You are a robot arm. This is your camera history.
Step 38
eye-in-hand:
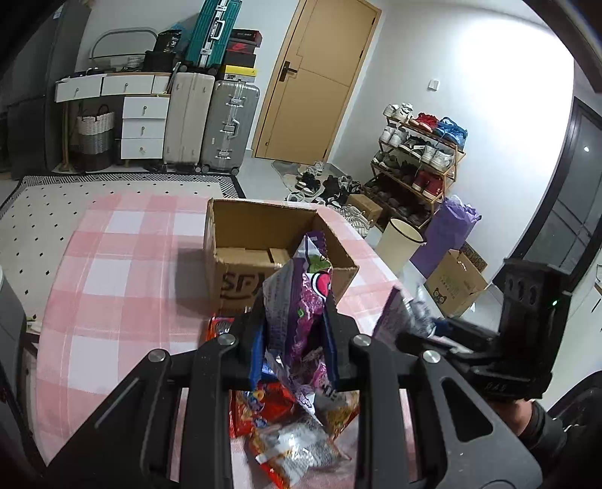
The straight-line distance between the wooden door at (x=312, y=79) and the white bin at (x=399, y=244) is 216 centimeters.
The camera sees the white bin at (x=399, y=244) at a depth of 140 centimeters.
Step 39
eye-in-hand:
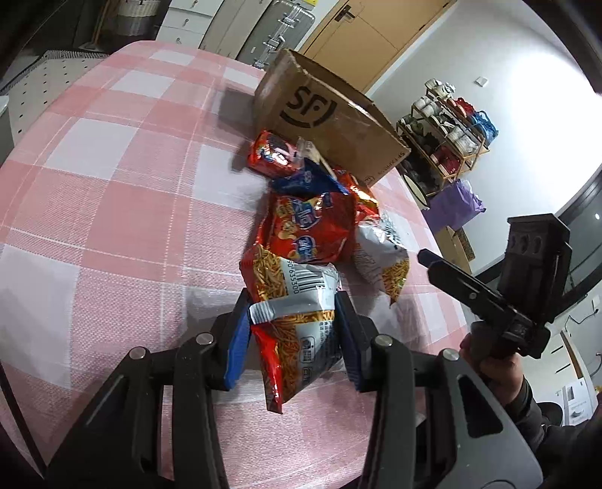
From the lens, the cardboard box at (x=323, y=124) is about 28 centimeters away.
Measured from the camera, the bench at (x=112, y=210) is 15 centimeters away.
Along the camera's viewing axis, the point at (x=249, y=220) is 22 centimeters out.
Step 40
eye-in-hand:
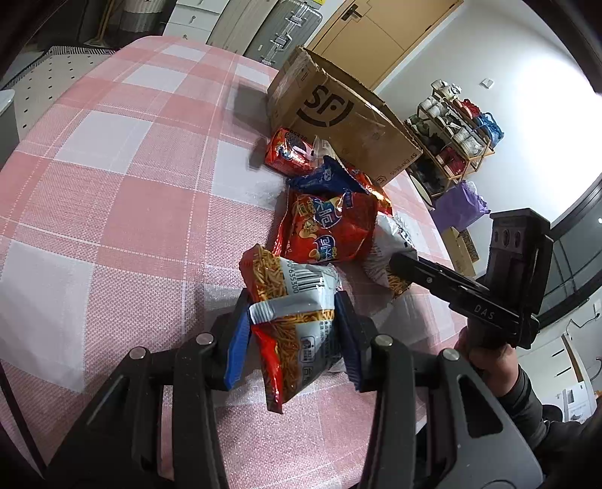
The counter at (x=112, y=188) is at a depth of 14 centimeters.
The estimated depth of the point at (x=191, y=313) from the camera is 14 centimeters.
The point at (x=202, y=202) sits 19 centimeters from the camera.
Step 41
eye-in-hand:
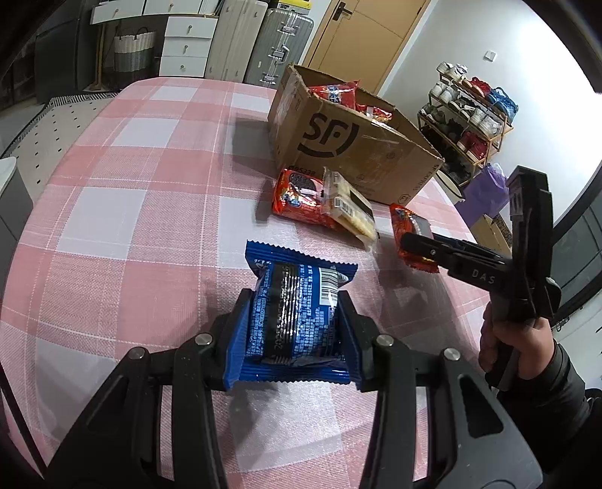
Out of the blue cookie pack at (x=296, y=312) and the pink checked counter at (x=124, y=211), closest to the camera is the blue cookie pack.
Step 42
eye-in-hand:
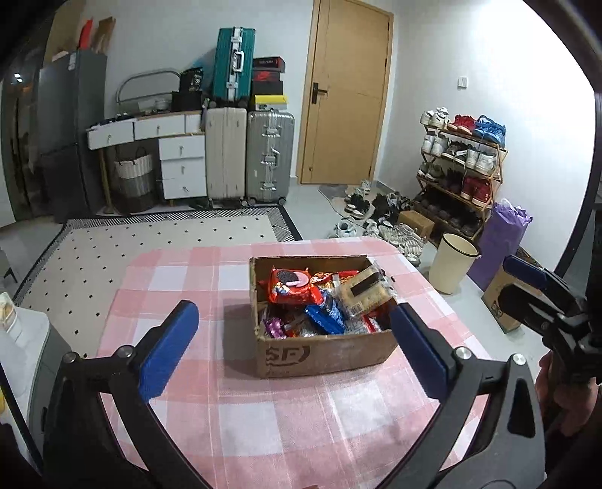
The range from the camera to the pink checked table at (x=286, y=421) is 25 centimeters.
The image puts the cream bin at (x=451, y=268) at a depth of 115 centimeters.
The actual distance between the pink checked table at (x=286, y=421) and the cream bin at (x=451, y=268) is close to 131 centimeters.
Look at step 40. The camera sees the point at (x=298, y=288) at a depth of 10 centimeters.
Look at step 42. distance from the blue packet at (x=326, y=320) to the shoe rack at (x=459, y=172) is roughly 190 centimeters
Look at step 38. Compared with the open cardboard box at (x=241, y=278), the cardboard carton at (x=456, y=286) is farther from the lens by 94 centimeters.
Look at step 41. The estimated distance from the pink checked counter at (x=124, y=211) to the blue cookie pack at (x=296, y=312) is 19 centimeters.
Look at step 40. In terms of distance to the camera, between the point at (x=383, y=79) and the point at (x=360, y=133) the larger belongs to the point at (x=383, y=79).
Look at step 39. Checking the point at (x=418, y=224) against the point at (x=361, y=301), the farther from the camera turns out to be the point at (x=418, y=224).
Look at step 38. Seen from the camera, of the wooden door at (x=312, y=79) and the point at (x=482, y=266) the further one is the wooden door at (x=312, y=79).
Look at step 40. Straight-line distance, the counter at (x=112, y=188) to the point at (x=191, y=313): 12 centimeters.
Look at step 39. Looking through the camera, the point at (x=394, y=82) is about 230 centimeters away.
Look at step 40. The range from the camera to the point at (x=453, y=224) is 143 centimeters.
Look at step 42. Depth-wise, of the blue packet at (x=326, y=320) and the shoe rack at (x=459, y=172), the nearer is the blue packet.
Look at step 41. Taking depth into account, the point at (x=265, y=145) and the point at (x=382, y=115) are 20 centimeters apart.
